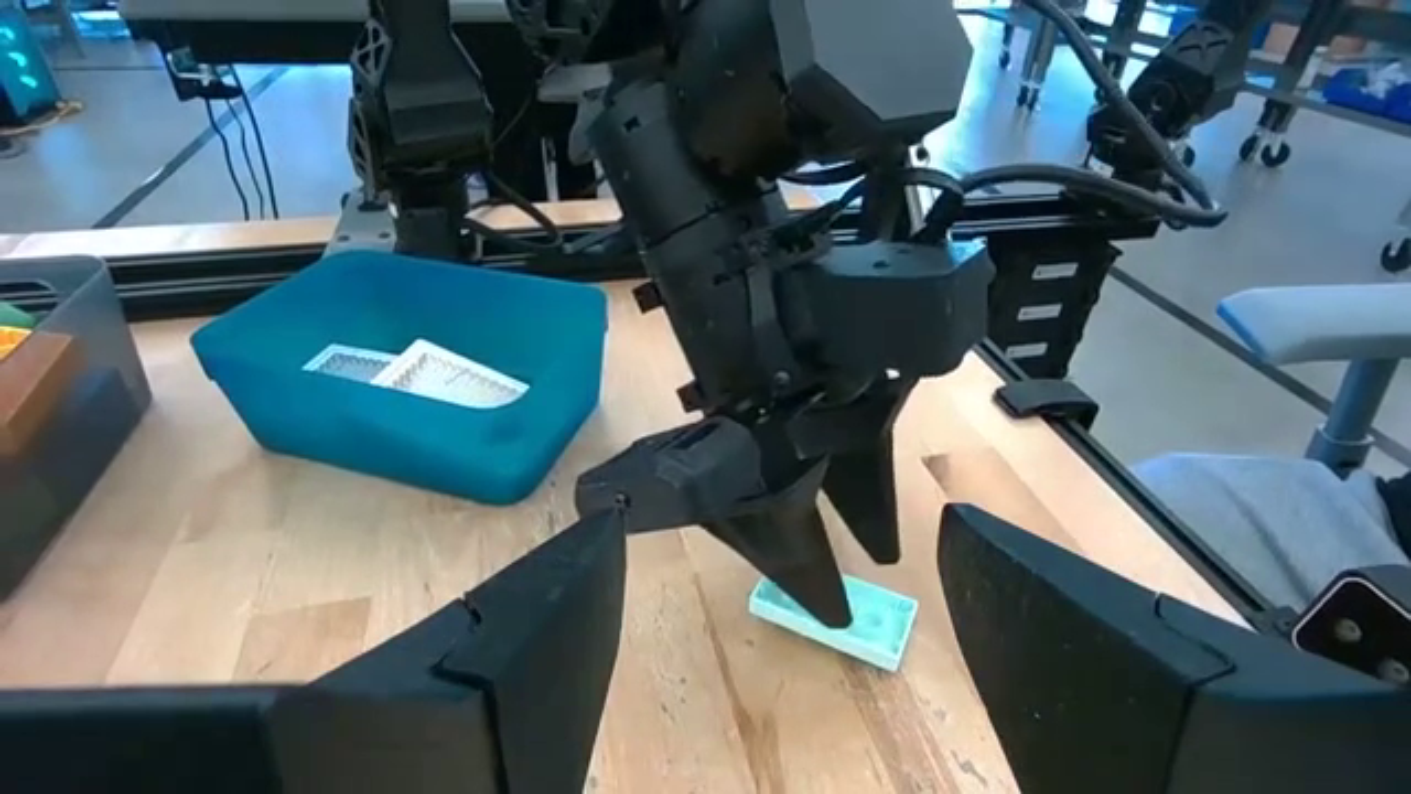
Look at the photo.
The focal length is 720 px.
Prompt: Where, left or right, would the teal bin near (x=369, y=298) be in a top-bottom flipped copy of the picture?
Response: Left

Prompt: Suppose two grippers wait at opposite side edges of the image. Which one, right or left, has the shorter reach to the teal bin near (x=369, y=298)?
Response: Left

